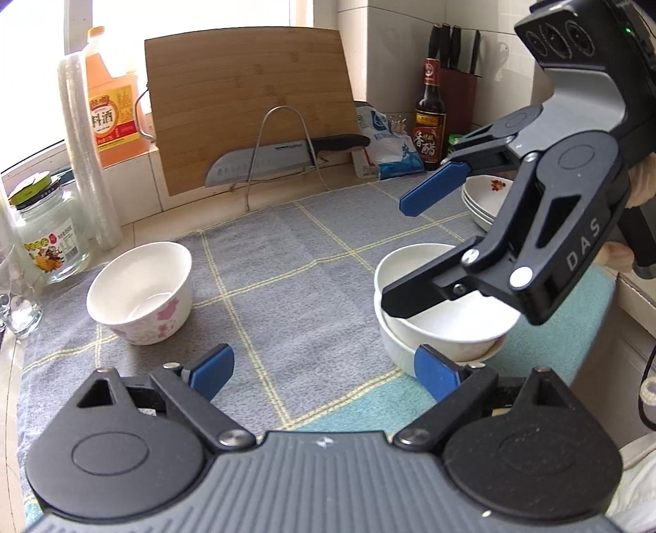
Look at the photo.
(1) Of the grey checked mat near <286, 254> and the floral bowl near <141, 292>, which has the smaller depth?
Solution: The floral bowl.
(2) Work out how far the cutting board near <250, 107> is from the camera's viewpoint. A rough figure will do.
Solution: 42 centimetres.
(3) The knife near <283, 153> and the point at <264, 312>: which is further from the camera?
Solution: The knife near <283, 153>.
